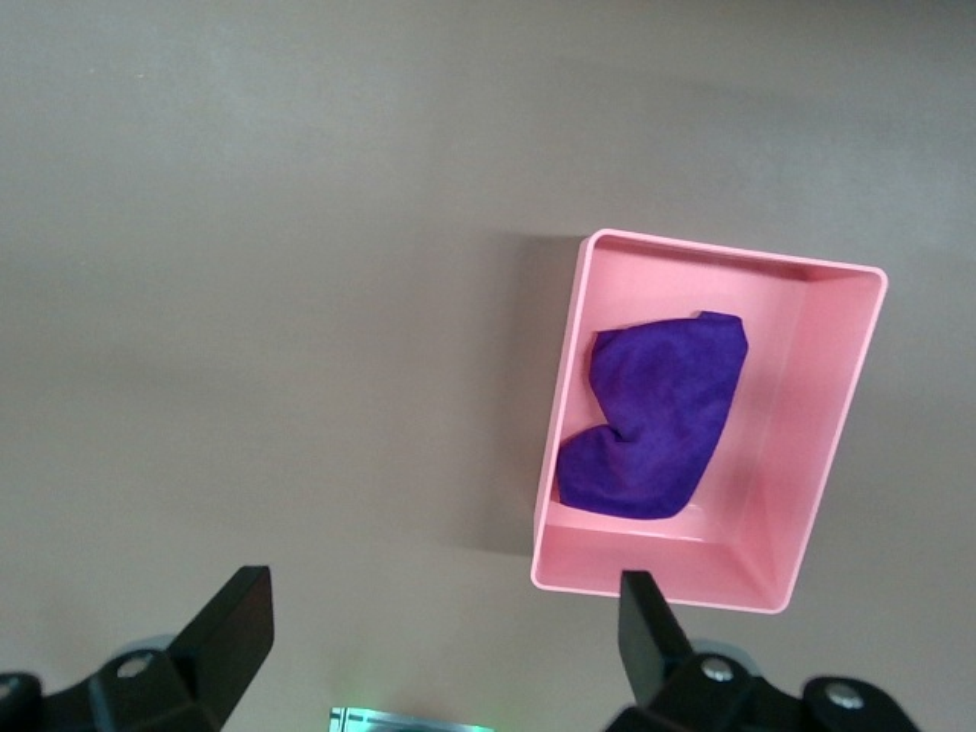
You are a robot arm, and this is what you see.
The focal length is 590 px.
Compared with the left side of the image, does the right side show more or less of the pink bin seen at (833, 444)? Return JSON. -> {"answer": "more"}
For the longest reach from an image edge to the cloth seen at (661, 412), should the arm enter from the right or left edge? Return JSON. -> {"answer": "left"}
